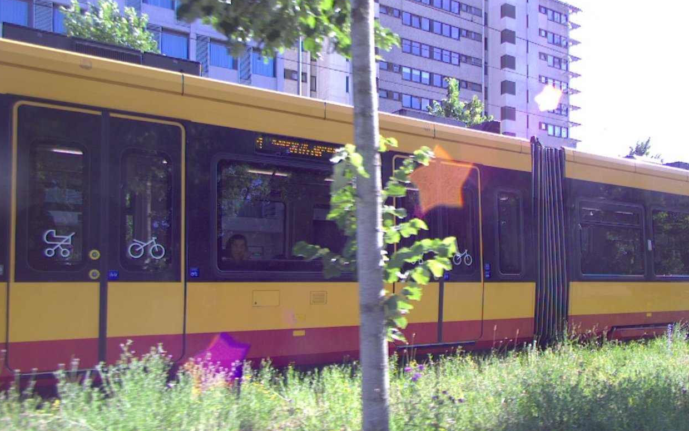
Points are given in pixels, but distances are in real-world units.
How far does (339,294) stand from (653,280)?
6.54m

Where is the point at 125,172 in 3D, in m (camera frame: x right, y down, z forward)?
(-2.11, -0.39, 5.38)

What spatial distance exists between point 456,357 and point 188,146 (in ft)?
14.0

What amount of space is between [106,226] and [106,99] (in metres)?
1.18

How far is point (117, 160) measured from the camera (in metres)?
5.29

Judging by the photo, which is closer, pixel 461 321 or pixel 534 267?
pixel 461 321

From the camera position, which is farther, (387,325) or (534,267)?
(534,267)

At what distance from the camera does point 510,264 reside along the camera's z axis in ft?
26.2

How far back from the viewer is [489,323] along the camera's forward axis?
7.69 meters

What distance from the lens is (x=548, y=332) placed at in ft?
27.1

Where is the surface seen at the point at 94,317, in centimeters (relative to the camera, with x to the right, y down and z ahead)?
(-234, 92, 512)

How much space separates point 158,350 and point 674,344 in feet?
25.2

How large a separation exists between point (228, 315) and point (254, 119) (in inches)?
82.2

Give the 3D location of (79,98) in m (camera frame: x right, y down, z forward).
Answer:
(-2.50, -1.06, 5.32)

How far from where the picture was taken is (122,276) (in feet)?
17.3

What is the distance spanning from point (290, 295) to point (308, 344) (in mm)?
603

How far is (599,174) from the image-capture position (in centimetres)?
924

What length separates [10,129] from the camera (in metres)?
4.91

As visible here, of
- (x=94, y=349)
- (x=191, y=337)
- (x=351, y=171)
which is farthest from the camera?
(x=191, y=337)

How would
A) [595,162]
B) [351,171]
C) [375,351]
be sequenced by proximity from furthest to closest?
[595,162]
[375,351]
[351,171]

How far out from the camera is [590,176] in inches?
359

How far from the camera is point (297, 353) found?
6211mm

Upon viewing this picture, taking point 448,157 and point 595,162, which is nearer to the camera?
point 448,157
